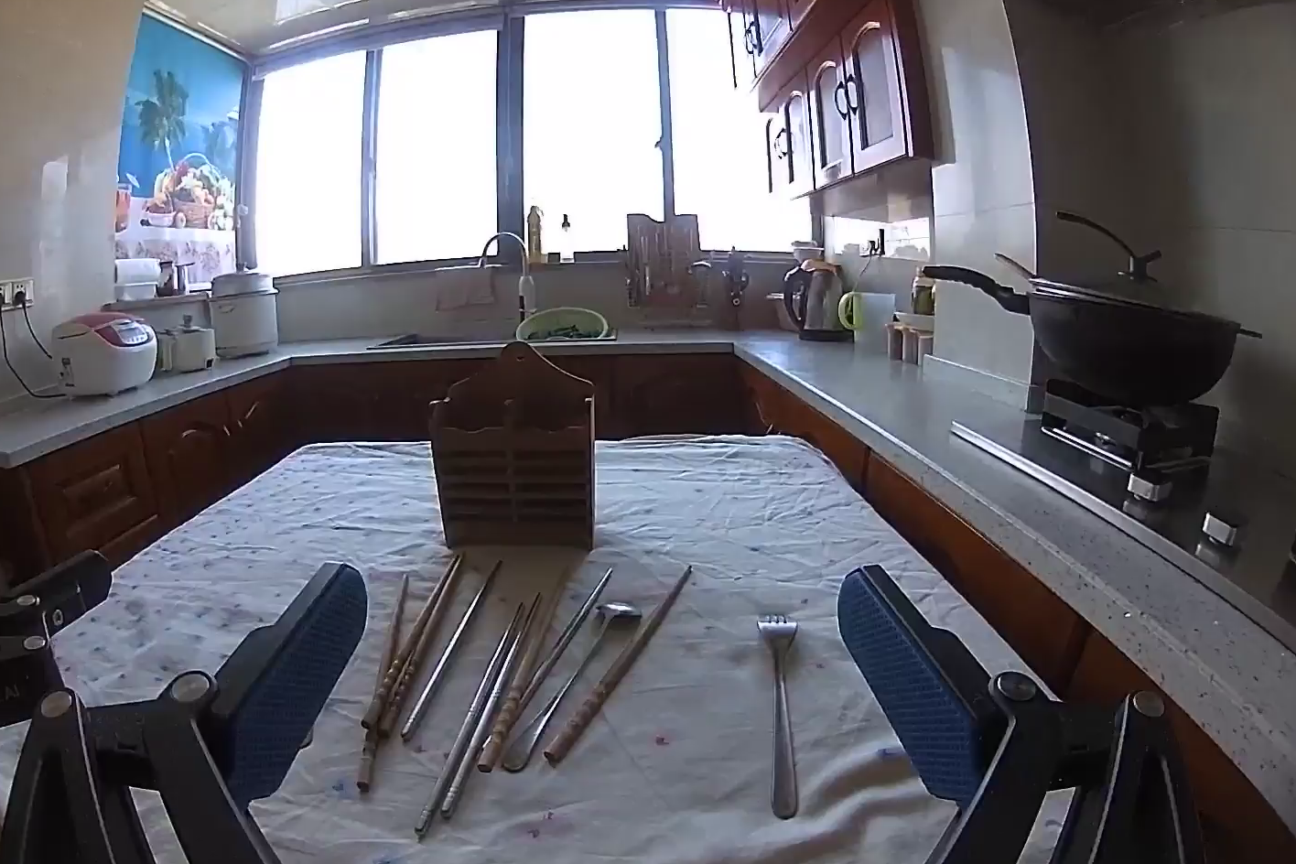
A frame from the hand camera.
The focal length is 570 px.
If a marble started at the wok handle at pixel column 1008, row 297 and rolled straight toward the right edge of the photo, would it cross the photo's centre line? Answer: no
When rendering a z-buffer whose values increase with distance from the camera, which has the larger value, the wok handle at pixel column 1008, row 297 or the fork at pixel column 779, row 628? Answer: the wok handle
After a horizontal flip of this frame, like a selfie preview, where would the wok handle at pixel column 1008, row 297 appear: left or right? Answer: left
